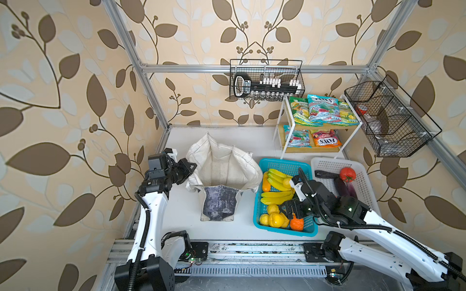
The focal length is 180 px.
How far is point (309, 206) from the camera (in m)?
0.603
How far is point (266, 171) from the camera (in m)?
0.963
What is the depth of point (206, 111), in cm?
117.1
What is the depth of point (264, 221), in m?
0.792
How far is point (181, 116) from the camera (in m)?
1.209
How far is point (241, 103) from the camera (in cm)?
112.7
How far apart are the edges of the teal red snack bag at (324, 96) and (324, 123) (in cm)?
14.8
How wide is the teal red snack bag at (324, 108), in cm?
13.6
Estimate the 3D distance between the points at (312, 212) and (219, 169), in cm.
54.5
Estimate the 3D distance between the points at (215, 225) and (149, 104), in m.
0.796
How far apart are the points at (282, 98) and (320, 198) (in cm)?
52.7
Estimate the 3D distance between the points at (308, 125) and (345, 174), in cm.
35.6
